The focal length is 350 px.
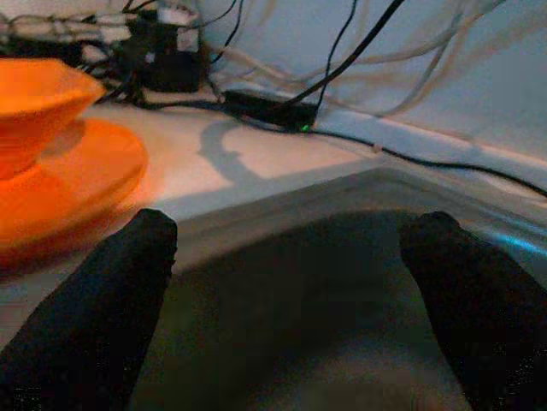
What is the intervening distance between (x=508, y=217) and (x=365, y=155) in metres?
0.152

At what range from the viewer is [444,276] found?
0.079 meters

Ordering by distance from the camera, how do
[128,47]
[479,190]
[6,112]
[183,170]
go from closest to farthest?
1. [6,112]
2. [183,170]
3. [479,190]
4. [128,47]

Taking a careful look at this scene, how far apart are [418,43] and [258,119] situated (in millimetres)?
211

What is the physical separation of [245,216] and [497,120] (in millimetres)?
265

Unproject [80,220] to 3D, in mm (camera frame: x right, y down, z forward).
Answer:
(-97, 10, 170)

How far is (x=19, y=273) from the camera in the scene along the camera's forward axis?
5.74 inches

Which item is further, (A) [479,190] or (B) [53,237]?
(A) [479,190]

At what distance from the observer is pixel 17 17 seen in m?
0.573

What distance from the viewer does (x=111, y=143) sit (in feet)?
0.873

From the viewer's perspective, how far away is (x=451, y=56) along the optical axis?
0.327 meters

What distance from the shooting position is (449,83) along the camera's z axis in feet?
1.119

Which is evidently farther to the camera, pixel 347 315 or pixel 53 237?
pixel 347 315

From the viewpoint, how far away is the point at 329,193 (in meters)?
0.277

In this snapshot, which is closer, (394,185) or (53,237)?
(53,237)

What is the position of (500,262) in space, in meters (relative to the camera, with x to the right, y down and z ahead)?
(0.047, 0.013, 0.071)

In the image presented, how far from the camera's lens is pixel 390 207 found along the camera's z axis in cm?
27.3

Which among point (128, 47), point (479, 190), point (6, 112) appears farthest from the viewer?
point (128, 47)

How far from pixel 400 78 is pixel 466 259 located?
1.137 ft

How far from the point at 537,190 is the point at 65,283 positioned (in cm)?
35.8

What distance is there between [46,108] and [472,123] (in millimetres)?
356

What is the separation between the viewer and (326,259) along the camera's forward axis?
0.257 metres

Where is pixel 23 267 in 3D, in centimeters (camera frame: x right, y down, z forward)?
(-11.0, 3.0, 14.9)
